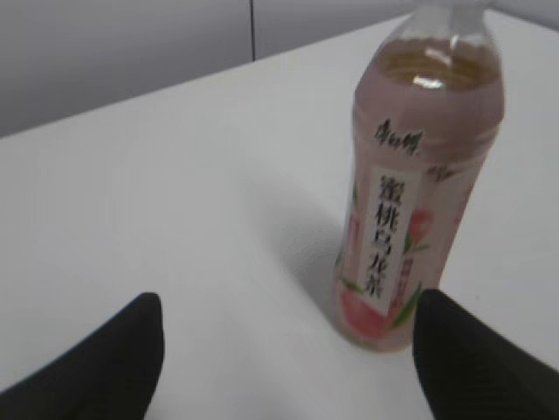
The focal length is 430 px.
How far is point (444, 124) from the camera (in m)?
0.165
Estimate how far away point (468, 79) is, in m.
0.160
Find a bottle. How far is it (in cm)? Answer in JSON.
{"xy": [410, 192], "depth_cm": 18.7}
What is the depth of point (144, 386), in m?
0.105
